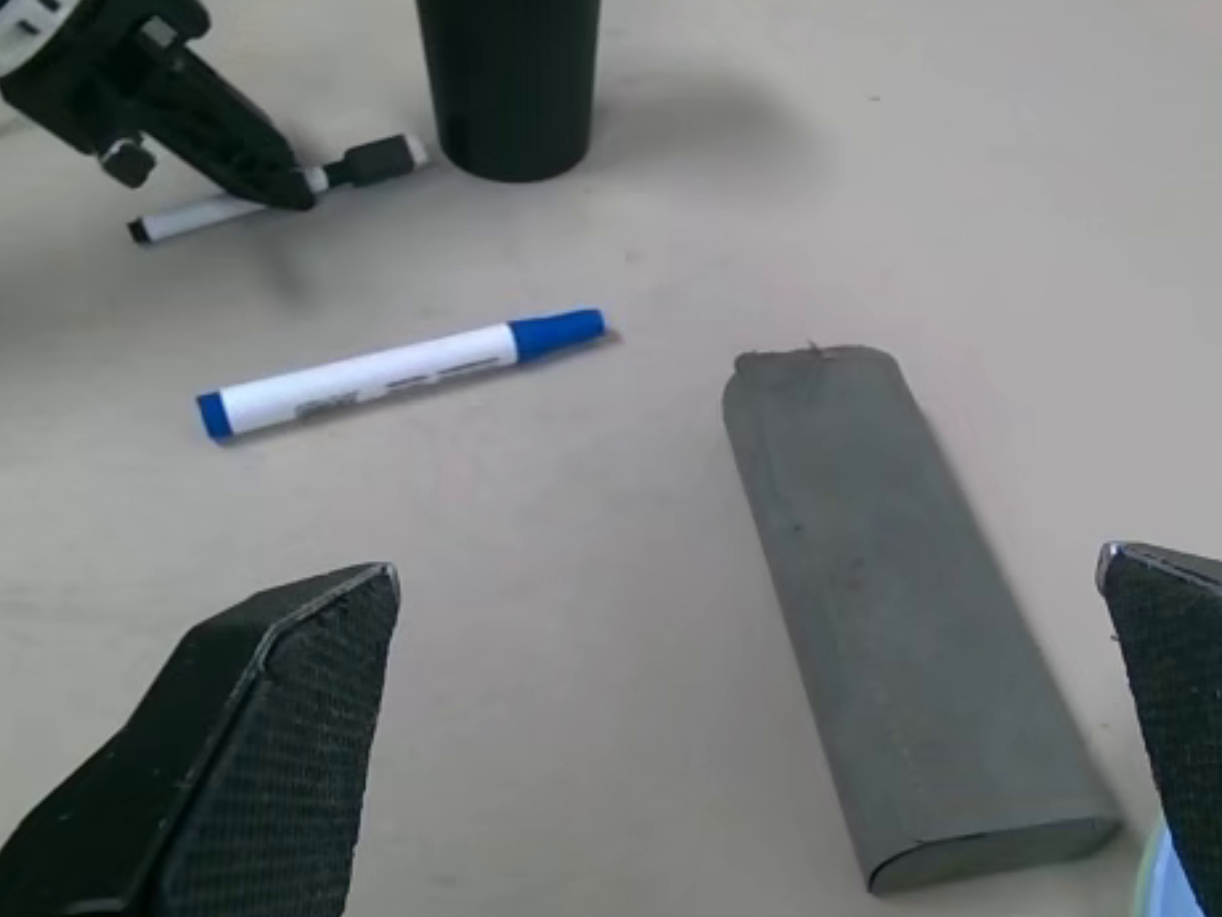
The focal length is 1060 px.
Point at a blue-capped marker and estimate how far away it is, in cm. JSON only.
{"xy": [282, 398], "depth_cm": 31.4}
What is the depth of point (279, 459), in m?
0.311
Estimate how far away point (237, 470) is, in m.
0.308
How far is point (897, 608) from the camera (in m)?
0.260
